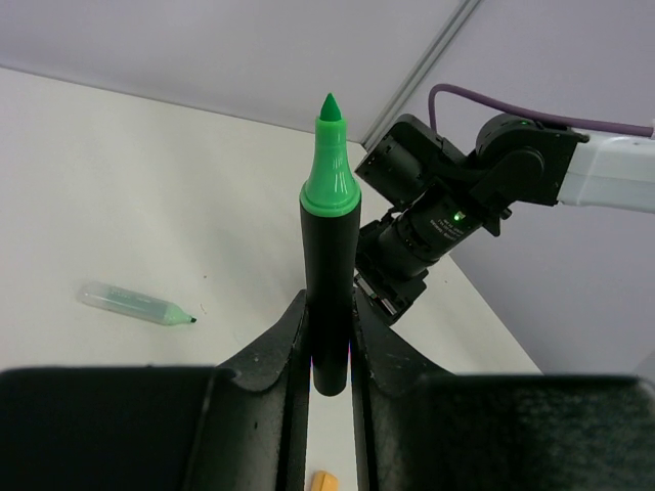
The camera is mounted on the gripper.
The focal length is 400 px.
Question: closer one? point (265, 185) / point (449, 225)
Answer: Point (449, 225)

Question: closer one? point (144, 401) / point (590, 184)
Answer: Point (144, 401)

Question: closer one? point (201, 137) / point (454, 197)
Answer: Point (454, 197)

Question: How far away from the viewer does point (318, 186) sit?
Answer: 0.100 m

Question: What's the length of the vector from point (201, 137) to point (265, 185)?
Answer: 0.129 m

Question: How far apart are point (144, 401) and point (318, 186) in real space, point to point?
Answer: 0.074 m

